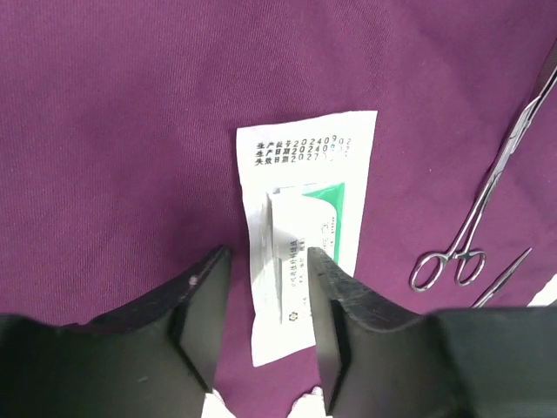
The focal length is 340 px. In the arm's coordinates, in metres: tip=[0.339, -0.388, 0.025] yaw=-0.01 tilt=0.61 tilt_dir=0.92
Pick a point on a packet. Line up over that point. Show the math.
Packet: at (302, 169)
Where the gripper would land: (263, 245)
Error right in the picture: about 0.018 m
Error up in the picture: about 0.034 m
Picture right, in the arm's axes = (cos(yaw), sin(yaw)) = (cos(-0.01), sin(-0.01)) = (1.000, -0.010)
Picture up, in the arm's axes = (-sin(yaw), cos(yaw)) = (0.010, 1.000)
Move = error right * picture right + error up * picture up = 0.018 * (1.000, -0.010) + 0.034 * (0.010, 1.000) = (0.018, 0.034) m
New position = tip + move = (0.339, -0.388) + (0.018, 0.034) = (0.357, -0.354) m
Length of the move = sqrt(0.018^2 + 0.034^2) = 0.038 m
Lined up before moving (within 0.02 m)? 0.038 >= 0.02, so no
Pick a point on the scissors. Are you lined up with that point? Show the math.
Scissors: at (544, 84)
Where the gripper would land: (263, 245)
Error right in the picture: about 0.162 m
Error up in the picture: about 0.065 m
Picture right, in the arm's axes = (cos(yaw), sin(yaw)) = (cos(-0.01), sin(-0.01)) = (1.000, -0.010)
Picture up, in the arm's axes = (-sin(yaw), cos(yaw)) = (0.010, 1.000)
Move = error right * picture right + error up * picture up = 0.162 * (1.000, -0.010) + 0.065 * (0.010, 1.000) = (0.163, 0.063) m
New position = tip + move = (0.339, -0.388) + (0.163, 0.063) = (0.502, -0.325) m
Length of the move = sqrt(0.163^2 + 0.063^2) = 0.175 m
Lined up (within 0.02 m)? 0.175 >= 0.02, so no
